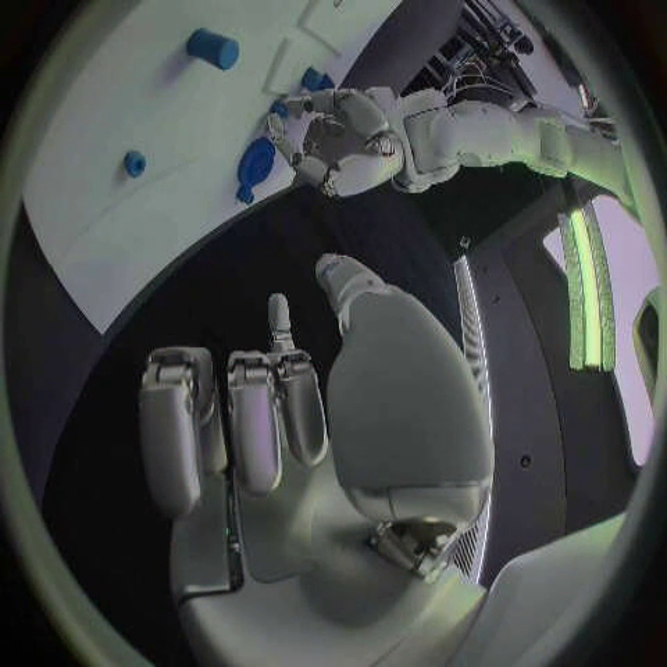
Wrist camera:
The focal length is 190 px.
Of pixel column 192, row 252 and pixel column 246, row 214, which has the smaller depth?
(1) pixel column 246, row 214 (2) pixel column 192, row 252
2
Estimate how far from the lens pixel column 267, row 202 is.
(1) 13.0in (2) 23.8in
1
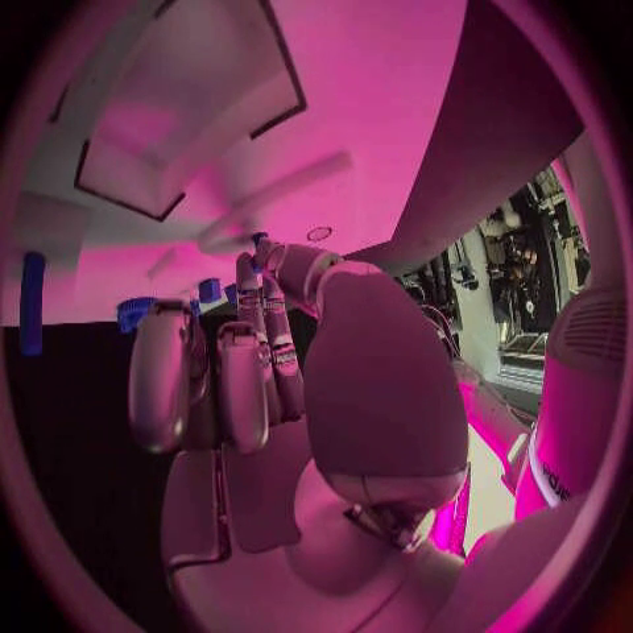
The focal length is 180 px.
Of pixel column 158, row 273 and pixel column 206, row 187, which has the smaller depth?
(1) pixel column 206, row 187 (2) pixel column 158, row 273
1
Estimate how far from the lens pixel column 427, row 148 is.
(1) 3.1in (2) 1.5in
1
